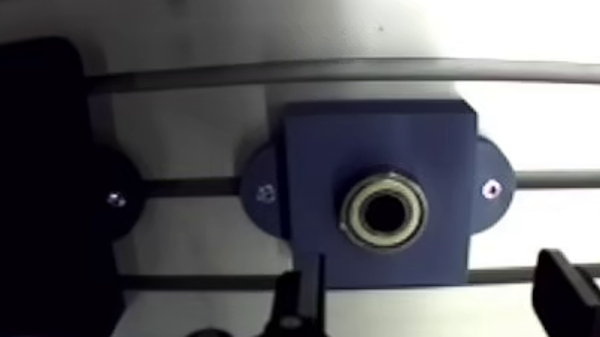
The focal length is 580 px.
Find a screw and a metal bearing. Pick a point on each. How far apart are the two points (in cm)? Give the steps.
Screw: pixel (491, 187), depth ≈ 24.3 cm
Metal bearing: pixel (382, 212), depth ≈ 22.7 cm
Offset across the image ≈ 5.1 cm
Depth offset = 24.3 - 22.7 = 1.6 cm
Total distance = √(offset across the image² + depth offset²) = √(5.1² + 1.6²) = 5.3 cm
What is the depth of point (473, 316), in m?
0.28
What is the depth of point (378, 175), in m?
0.22
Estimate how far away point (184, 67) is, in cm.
23.9
